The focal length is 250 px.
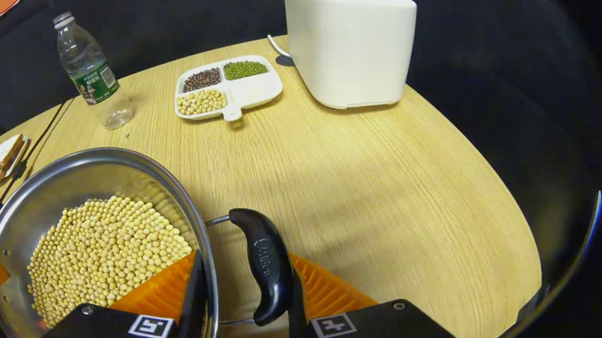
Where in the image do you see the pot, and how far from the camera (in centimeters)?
(78, 172), 16.0 centimeters

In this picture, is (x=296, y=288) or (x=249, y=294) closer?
(x=296, y=288)

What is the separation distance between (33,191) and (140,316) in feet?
0.741

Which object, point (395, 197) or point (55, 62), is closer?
point (395, 197)

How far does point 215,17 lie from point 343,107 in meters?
0.410

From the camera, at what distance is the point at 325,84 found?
10.00 inches

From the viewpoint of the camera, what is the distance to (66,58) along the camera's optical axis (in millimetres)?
171

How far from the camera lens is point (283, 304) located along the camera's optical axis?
0.340 feet

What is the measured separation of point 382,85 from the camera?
0.837 feet

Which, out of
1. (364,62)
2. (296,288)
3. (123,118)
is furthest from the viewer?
(123,118)

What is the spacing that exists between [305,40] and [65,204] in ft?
1.159

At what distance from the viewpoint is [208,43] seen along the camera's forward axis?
47.2 cm

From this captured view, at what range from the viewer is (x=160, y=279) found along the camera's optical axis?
9.7 cm

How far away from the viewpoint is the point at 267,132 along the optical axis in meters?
0.270

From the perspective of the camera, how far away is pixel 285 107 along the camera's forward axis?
0.975 feet

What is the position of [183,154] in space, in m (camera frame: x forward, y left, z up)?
(0.253, 0.132, 0.018)

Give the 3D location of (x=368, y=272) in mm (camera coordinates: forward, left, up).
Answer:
(168, -56, -89)

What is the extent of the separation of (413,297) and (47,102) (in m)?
0.827
